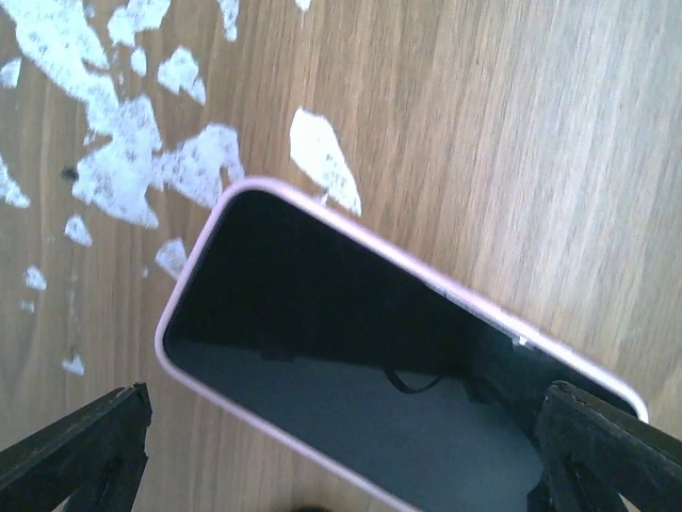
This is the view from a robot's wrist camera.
How far to the left or right of where the gripper is pointing is the phone at (320, 320)? No need to be exact. Write numbers in words.
Answer: left seven millimetres
Forward distance along the gripper's axis, fingertips to the phone at (320, 320)? No need to be exact. Write numbers in words.
Answer: forty-eight millimetres
